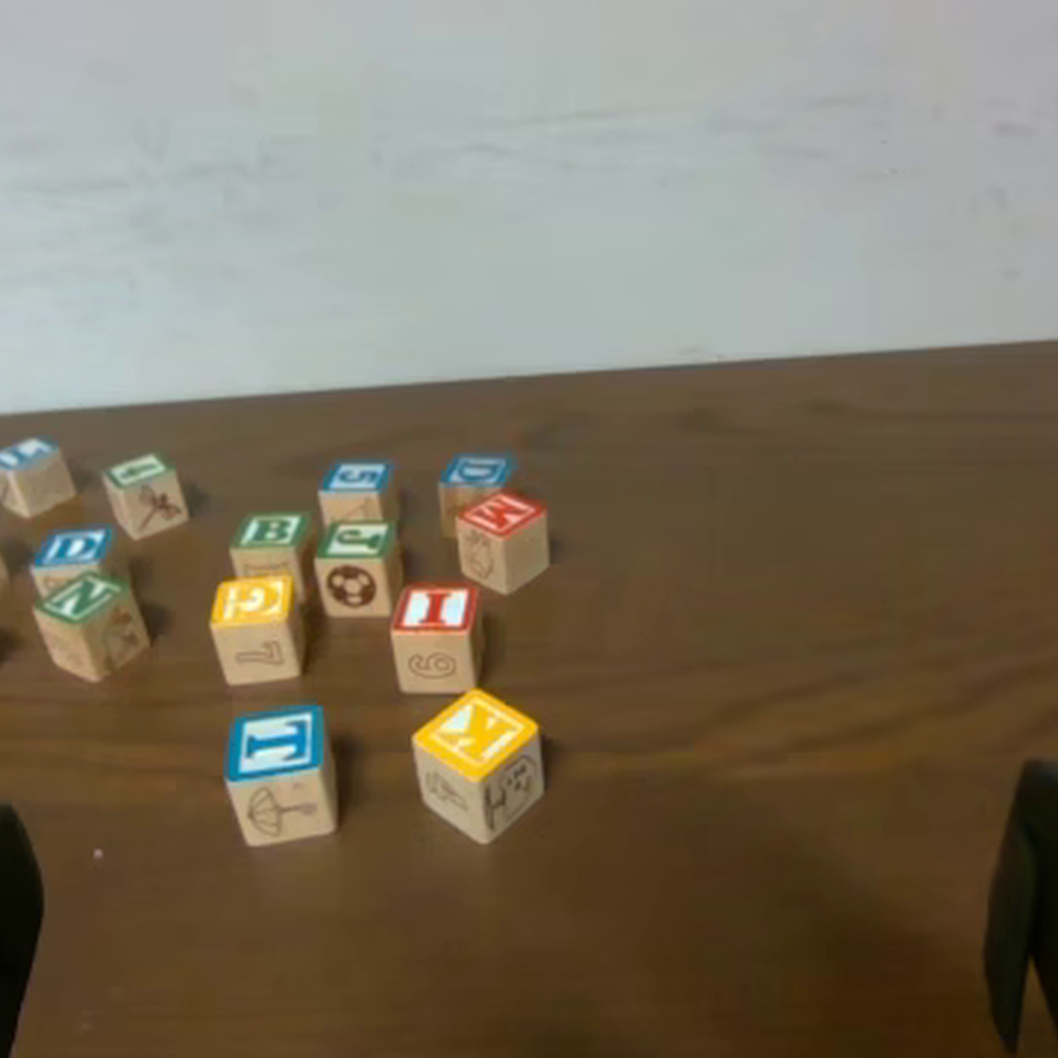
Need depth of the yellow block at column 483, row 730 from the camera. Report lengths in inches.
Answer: About 12.1 inches.
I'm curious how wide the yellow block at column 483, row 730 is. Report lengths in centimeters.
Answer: I'd say 2.8 centimeters.
